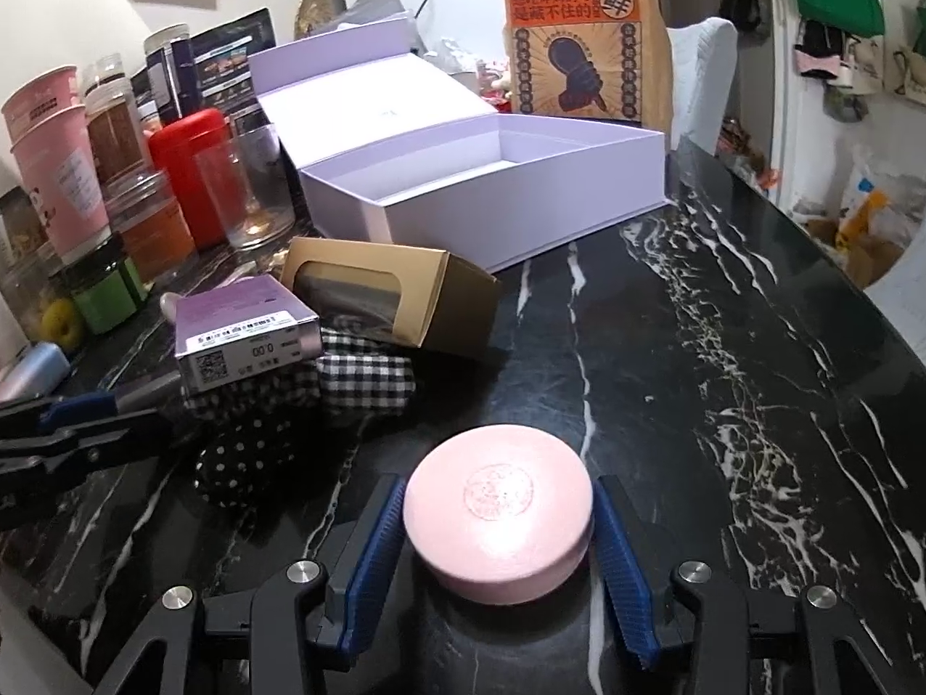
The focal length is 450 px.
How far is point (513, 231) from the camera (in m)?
0.248
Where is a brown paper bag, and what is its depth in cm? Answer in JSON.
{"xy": [587, 28], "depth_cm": 33.3}
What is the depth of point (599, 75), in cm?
35.6
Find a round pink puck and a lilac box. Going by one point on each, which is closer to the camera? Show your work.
Round pink puck: pixel (498, 507), depth ≈ 10.6 cm
Lilac box: pixel (398, 153), depth ≈ 39.1 cm
Depths: 10.6 < 39.1
Closer: round pink puck
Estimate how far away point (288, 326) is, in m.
0.130
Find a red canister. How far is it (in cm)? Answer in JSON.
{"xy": [175, 143], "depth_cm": 32.9}
